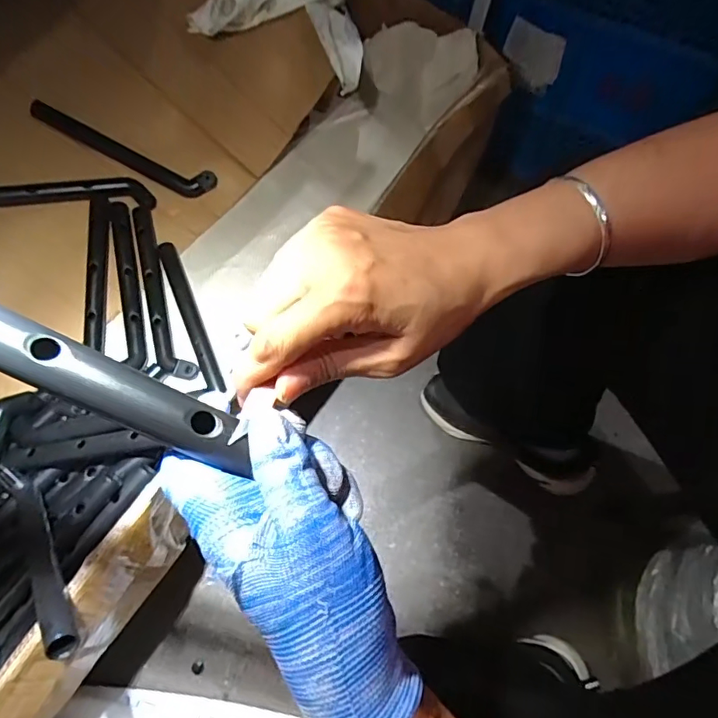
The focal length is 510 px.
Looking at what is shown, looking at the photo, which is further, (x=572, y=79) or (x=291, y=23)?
(x=572, y=79)

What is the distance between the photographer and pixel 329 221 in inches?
9.32

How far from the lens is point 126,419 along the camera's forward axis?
20.4 centimetres

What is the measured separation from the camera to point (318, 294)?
0.693ft

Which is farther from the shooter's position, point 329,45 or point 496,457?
point 496,457

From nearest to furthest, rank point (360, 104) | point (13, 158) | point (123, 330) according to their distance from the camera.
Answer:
1. point (123, 330)
2. point (13, 158)
3. point (360, 104)

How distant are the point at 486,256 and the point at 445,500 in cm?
55.9

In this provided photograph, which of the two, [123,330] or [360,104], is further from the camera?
[360,104]

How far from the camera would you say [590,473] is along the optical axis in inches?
26.42

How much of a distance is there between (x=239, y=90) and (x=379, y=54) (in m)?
0.21

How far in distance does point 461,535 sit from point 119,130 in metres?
0.76

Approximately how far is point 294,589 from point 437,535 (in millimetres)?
585

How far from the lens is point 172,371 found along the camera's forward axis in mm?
635

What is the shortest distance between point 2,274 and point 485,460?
69.4 cm

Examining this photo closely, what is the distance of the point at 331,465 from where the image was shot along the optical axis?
0.736ft

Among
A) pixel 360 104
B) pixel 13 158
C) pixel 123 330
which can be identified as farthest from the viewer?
pixel 360 104

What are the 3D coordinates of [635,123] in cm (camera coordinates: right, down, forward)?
(48.2, -41.0, 89.1)

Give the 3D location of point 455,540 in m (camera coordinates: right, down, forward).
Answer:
(0.136, 0.255, 0.717)

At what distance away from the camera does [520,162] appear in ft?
3.35

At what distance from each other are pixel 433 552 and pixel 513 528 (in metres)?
0.12

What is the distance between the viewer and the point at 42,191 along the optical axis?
27.11 inches

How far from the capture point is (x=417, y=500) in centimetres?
74.1

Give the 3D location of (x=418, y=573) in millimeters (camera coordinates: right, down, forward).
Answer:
(82, 295, 700)
